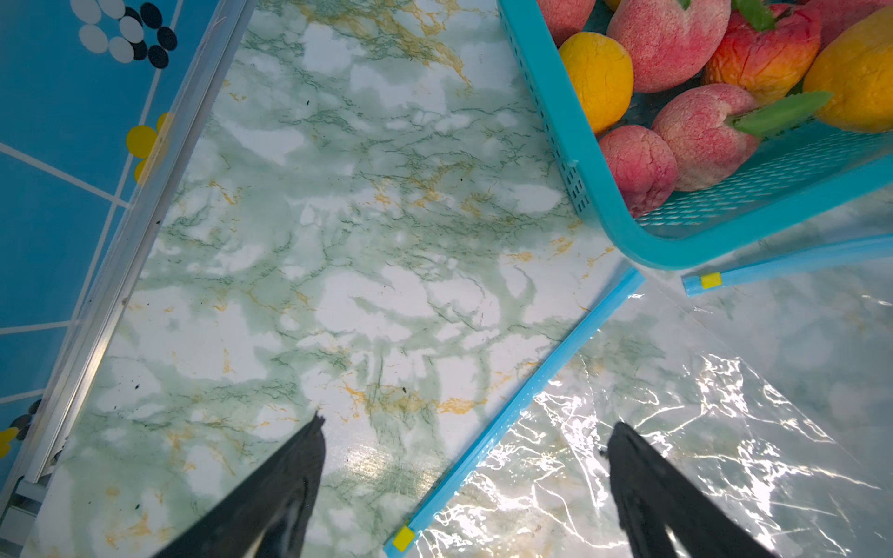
**Question:** If the teal basket located at x=699, y=223 were slid sideways to the nearer side edge of the photo, which edge would it reach, left or right?
A. right B. left
**Answer:** A

**Question:** Would a sideways shift to the camera's left take the gripper toward or away from the large pink peach located at x=711, y=148?
A. toward B. away from
**Answer:** B

